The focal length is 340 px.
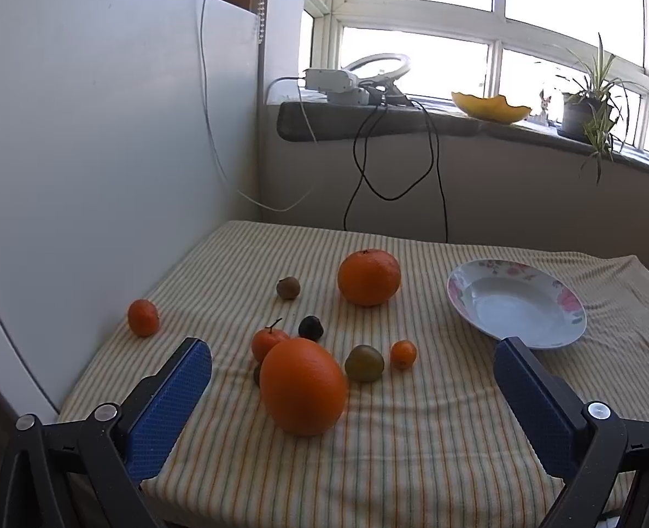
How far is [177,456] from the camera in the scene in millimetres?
209

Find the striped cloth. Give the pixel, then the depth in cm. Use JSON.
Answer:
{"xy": [415, 453], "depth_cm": 21.6}

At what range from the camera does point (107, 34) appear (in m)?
0.226

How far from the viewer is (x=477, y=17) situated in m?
0.991

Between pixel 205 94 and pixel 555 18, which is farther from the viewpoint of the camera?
pixel 555 18

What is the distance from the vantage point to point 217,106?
49.1cm

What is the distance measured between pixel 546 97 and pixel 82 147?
1507 millimetres

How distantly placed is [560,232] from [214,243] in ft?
2.424

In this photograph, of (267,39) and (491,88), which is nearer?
(267,39)

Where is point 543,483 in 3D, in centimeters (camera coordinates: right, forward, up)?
(15.8, 17.2, -17.1)

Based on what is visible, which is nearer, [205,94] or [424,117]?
[205,94]

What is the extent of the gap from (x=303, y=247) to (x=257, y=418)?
0.963 feet

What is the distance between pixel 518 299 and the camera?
0.374 m

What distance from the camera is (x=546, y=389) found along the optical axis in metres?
0.067

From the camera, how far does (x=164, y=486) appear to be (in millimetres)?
184

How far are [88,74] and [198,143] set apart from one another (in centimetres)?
24.0

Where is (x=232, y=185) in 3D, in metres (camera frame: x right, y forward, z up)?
(-0.174, 0.600, 0.144)

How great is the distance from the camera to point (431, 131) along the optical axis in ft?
1.979
